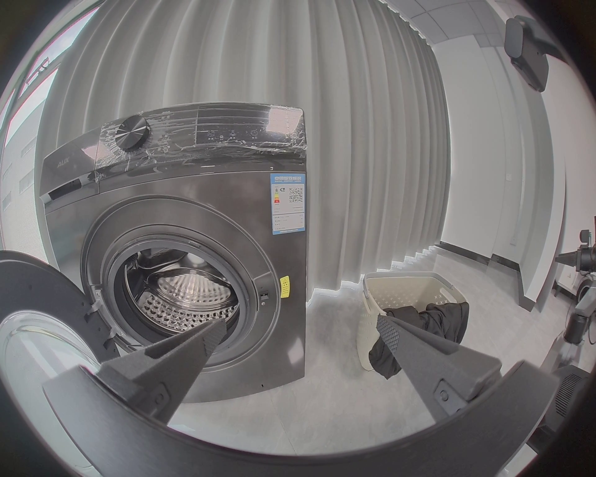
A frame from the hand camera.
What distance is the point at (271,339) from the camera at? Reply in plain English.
Maybe 14.6 in.
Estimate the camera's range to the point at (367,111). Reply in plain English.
It's about 29.6 in away.
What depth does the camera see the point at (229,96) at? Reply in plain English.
The camera is 20.0 in from the point at (229,96).
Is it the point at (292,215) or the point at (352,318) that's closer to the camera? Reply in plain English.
Going with the point at (292,215).
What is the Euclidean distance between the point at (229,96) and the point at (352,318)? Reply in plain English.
Estimated: 49.0 in.
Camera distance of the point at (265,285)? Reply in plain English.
Roughly 12.8 in.
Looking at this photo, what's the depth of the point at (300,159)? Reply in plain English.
The camera is 10.7 in from the point at (300,159).
